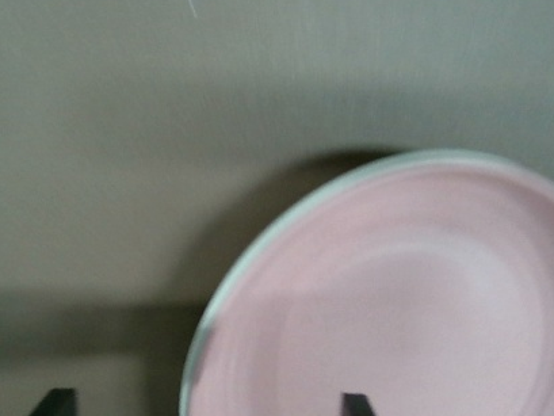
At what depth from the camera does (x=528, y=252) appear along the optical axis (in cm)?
23.1

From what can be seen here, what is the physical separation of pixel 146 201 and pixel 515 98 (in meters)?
0.163

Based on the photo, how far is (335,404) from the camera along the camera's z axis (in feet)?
0.759

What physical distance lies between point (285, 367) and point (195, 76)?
122mm

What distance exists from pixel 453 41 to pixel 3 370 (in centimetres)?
22.2

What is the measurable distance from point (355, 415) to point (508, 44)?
0.558 feet

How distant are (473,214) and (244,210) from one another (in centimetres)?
9.3

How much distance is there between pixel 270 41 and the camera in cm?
19.6

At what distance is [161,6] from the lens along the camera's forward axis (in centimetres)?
18.1

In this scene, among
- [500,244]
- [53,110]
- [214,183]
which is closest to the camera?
[53,110]

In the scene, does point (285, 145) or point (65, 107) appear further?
point (285, 145)

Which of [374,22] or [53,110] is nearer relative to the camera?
[53,110]

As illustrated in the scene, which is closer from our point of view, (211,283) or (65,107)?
(65,107)

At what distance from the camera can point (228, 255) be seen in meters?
0.212

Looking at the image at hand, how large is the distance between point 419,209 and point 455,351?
0.247 ft

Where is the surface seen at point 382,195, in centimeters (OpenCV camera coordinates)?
(4.0, -0.4, 20.3)

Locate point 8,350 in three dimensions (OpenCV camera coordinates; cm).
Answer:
(-10.4, 5.5, 19.4)

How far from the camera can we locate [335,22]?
0.202m

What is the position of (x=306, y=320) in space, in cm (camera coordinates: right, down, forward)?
(1.2, 4.6, 21.6)

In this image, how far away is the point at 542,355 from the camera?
0.250 metres

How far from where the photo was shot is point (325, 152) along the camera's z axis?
0.701 ft

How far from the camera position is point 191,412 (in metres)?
0.195

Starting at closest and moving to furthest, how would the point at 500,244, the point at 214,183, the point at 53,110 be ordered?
the point at 53,110, the point at 214,183, the point at 500,244
